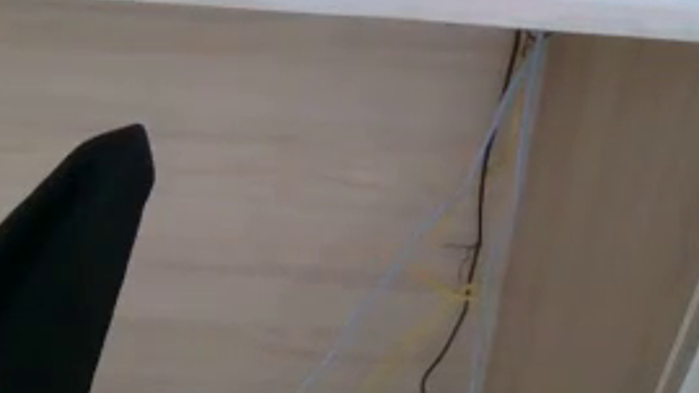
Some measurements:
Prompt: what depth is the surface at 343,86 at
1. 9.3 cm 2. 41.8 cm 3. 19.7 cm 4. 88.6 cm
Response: 4

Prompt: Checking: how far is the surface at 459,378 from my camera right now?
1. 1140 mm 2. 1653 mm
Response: 1

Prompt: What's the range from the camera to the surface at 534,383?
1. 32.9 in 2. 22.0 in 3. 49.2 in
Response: 1

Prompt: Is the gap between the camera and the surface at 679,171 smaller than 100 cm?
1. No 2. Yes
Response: 2

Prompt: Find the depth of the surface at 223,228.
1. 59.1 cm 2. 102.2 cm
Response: 2

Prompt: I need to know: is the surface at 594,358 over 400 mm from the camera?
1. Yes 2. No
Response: 1

